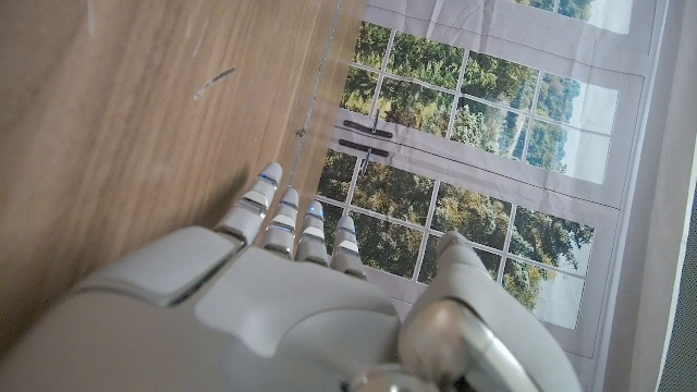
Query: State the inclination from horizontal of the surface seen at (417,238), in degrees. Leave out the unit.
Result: 88
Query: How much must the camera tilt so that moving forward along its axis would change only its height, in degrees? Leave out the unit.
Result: 89
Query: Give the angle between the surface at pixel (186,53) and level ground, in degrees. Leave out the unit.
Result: 0
